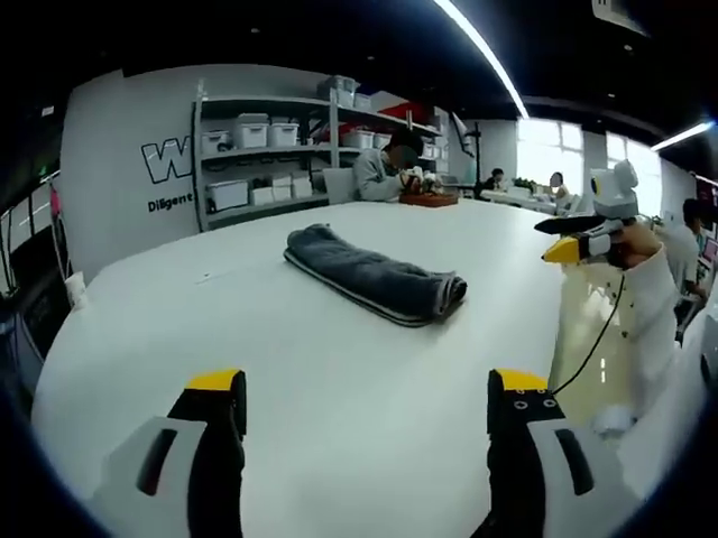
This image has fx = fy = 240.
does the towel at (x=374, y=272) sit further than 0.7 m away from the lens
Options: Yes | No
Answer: No
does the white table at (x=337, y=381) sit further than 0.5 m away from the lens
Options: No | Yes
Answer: No
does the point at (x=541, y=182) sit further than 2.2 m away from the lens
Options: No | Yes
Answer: Yes
